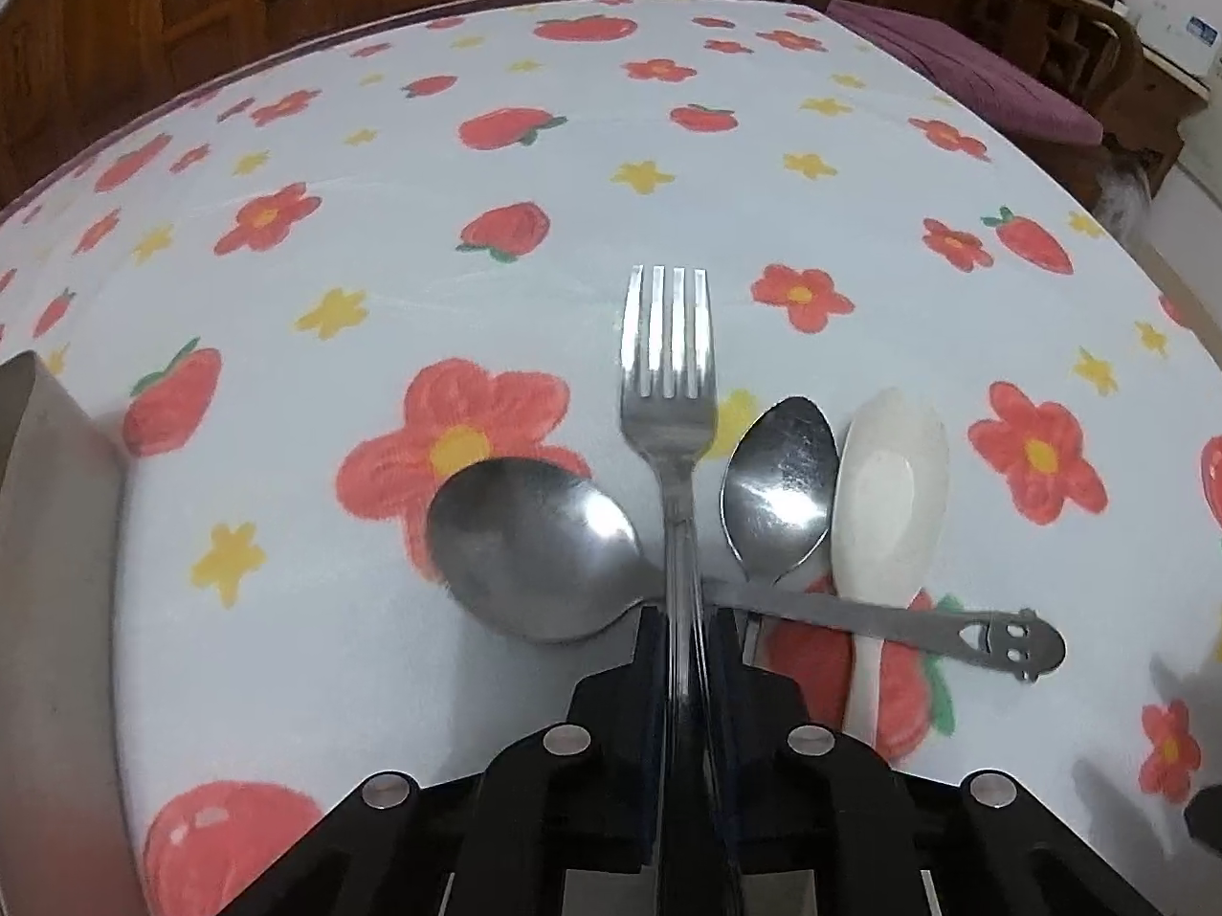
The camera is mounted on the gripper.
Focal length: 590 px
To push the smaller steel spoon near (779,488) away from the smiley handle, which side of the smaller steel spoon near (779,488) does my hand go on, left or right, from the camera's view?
Left.

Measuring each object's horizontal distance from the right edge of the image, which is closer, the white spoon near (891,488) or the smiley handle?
The white spoon.

